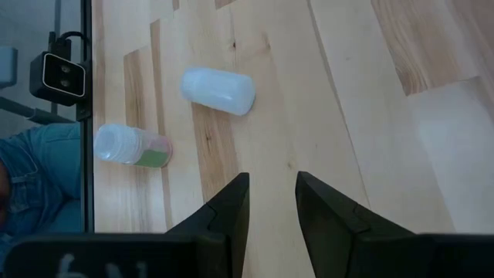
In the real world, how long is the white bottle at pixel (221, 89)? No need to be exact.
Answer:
That's around 7 centimetres.
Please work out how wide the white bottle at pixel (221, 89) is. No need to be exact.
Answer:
3 centimetres, roughly.
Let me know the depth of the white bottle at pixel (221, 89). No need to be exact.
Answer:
20 centimetres, roughly.
